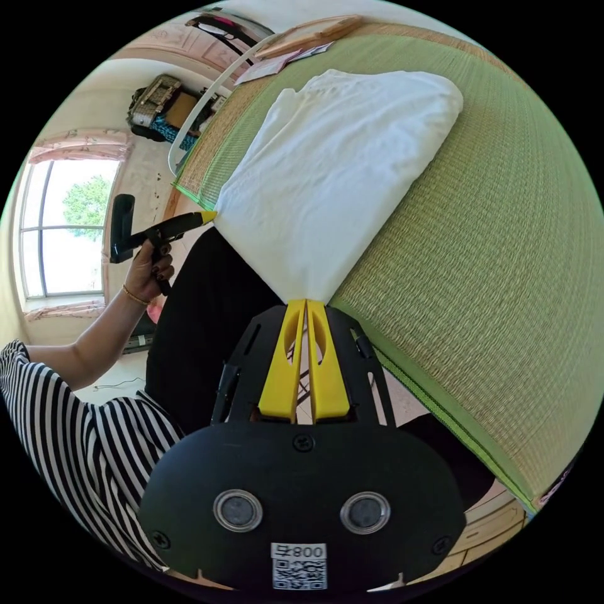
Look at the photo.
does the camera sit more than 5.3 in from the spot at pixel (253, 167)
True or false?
true
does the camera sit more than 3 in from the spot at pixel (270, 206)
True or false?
true
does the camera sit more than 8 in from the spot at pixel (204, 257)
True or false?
true
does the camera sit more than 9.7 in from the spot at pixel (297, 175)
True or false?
false
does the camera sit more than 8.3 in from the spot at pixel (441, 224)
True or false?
false
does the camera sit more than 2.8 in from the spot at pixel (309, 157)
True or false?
true
